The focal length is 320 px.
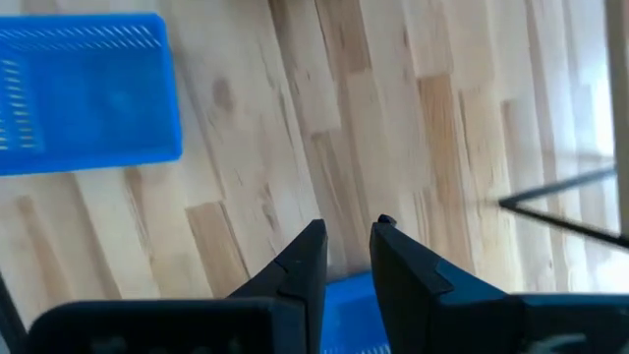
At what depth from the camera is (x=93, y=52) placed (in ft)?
0.937

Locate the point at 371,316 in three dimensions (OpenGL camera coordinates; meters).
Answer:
(0.060, -0.158, -0.365)

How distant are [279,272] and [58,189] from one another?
0.336 m

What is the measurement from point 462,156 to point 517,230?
0.119 m

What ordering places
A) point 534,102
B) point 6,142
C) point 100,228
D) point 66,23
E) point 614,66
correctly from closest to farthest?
point 614,66 → point 66,23 → point 6,142 → point 100,228 → point 534,102

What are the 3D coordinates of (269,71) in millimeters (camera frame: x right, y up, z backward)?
(-49, 105, -312)

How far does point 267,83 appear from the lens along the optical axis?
314mm

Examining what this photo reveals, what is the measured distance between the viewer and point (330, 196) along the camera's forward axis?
0.339 metres

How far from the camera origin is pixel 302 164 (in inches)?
13.00

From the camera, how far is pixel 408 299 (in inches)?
2.88

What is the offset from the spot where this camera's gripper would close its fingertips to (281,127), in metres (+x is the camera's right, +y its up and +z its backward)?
(-0.049, 0.070, -0.213)

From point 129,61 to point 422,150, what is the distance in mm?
303

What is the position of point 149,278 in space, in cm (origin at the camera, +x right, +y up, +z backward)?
(-17.5, -10.4, -32.6)

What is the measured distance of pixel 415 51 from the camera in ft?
1.081

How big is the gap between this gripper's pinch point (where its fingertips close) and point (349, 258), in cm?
25.4

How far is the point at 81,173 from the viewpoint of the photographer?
0.302m

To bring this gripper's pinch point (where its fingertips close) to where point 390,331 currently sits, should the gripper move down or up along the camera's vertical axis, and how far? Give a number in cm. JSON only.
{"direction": "down", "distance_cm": 2.3}

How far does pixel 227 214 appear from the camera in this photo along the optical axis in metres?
0.327

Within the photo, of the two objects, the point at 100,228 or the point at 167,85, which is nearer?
the point at 167,85

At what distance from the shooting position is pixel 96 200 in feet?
1.009

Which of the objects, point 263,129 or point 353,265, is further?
point 353,265

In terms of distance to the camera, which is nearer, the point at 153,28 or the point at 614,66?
the point at 614,66

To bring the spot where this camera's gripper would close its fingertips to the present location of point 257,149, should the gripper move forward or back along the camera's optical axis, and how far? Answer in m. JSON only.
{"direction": "forward", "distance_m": 0.213}

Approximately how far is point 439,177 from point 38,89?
40.1 cm

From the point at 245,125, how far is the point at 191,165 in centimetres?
6.7

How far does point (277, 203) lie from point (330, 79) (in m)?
0.138

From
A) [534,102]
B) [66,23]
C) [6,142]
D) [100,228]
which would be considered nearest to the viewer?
[66,23]
